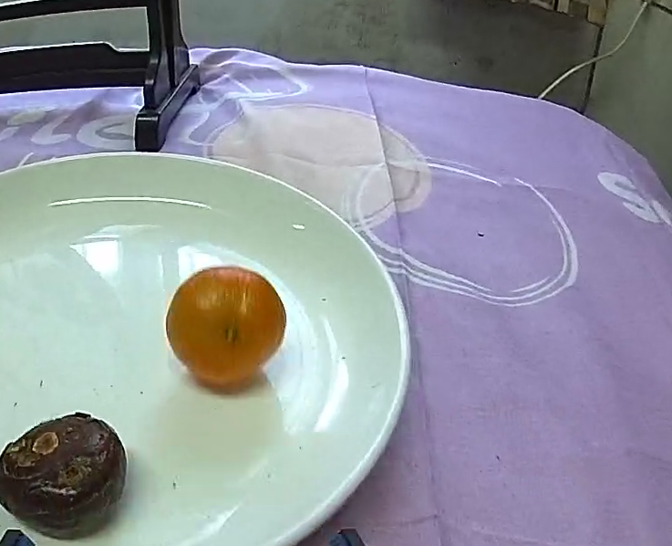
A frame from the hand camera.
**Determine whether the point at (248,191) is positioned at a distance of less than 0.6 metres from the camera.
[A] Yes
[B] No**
A

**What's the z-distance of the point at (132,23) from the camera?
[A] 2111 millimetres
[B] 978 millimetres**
B

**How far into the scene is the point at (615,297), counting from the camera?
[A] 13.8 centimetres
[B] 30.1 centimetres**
B

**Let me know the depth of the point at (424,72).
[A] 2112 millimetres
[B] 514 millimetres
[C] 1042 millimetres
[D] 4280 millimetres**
C

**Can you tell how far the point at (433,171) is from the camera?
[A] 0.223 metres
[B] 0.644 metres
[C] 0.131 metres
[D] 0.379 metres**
D

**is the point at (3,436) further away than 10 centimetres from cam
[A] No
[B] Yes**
B

